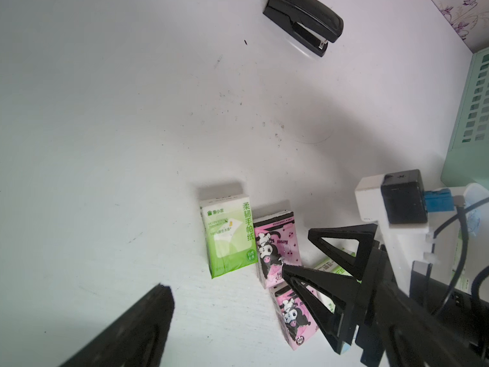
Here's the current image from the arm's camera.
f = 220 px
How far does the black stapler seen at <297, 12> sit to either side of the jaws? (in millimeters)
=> right: 28 millimetres
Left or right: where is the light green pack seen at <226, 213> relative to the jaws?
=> left
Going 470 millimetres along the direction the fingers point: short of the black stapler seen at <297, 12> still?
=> no
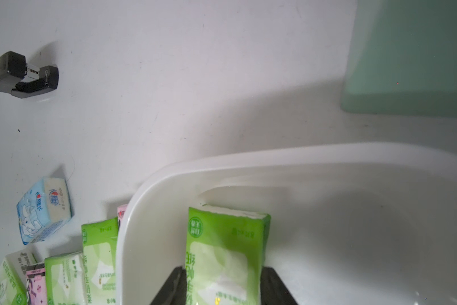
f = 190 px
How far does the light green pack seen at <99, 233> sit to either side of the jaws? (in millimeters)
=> left: 105 millimetres
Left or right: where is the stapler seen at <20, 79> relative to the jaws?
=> left
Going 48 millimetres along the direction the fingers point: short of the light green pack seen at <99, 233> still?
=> yes
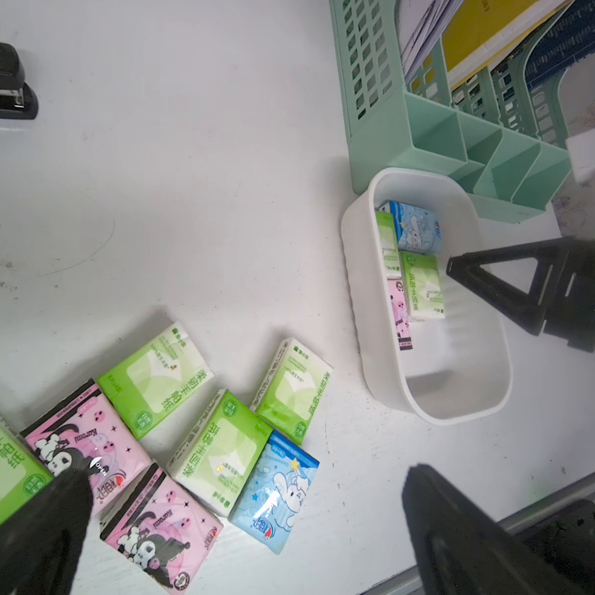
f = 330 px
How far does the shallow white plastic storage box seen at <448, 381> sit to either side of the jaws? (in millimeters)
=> right: 233 millimetres
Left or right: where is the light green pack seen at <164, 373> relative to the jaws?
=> left
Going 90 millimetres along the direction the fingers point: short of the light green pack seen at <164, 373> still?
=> yes
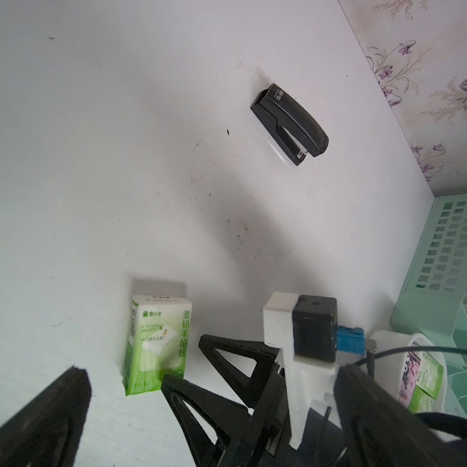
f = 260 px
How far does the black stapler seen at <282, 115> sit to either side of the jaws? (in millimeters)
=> right: 83 millimetres
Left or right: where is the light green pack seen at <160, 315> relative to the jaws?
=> left
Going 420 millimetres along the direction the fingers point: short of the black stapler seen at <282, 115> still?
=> no
